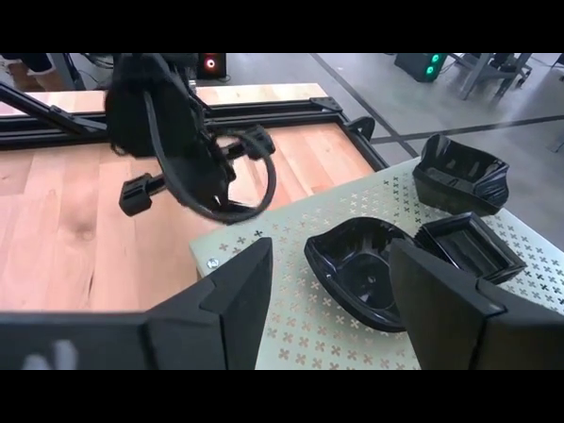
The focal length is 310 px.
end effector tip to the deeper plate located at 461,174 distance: 30 cm
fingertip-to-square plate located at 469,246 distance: 21 cm
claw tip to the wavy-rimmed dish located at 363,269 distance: 14 cm
